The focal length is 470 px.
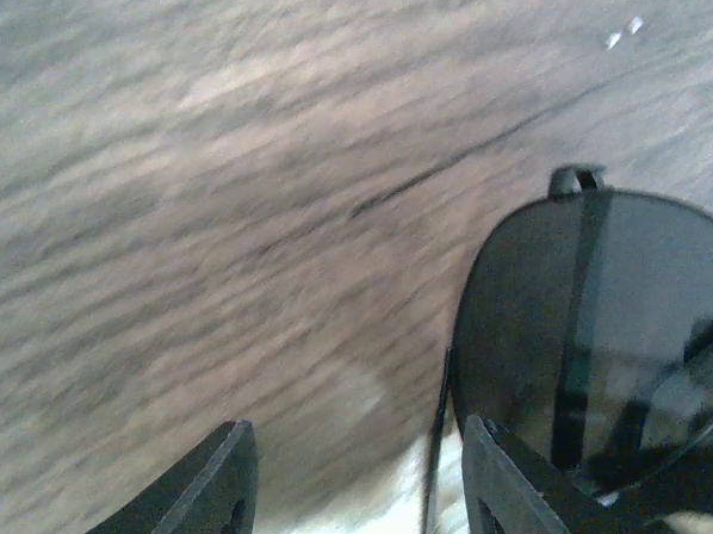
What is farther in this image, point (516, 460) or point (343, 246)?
point (343, 246)

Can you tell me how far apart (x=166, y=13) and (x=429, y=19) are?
0.056m

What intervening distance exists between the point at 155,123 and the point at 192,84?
1.1 cm

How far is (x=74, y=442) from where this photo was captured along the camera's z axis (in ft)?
0.292

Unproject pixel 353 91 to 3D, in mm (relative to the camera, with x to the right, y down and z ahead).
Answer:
(-1, -38, 102)

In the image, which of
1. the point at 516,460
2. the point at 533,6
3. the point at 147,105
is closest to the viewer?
the point at 516,460

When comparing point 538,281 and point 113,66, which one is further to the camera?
point 538,281

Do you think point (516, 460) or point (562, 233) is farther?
point (562, 233)

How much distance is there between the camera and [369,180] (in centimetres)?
10.3

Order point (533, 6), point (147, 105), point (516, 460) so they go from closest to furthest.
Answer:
1. point (516, 460)
2. point (147, 105)
3. point (533, 6)

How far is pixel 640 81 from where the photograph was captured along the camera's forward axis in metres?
0.121

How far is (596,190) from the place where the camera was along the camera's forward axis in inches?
4.65

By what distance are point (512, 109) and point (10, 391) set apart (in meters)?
0.122

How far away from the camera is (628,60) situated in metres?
0.120

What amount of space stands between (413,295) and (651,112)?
81mm

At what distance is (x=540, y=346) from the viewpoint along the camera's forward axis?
11.5 centimetres

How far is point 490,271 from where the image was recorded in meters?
0.111

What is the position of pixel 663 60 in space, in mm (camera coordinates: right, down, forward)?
(81, -54, 123)

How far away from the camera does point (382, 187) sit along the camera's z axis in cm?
10.4

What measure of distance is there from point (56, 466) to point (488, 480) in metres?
0.081

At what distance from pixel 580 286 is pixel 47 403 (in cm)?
12.2

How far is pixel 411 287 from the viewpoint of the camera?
0.106 m

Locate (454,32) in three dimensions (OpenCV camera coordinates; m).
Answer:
(0.023, -0.054, 0.107)
